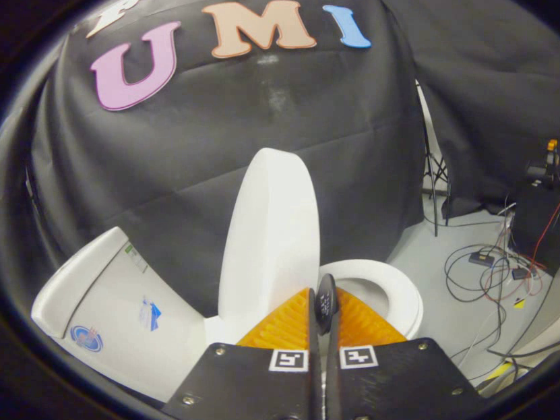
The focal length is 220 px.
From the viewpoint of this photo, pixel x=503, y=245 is 633mm away.
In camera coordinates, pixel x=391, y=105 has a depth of 679mm.
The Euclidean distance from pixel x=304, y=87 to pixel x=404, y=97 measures 476mm.
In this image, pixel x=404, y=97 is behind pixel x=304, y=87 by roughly 125mm.
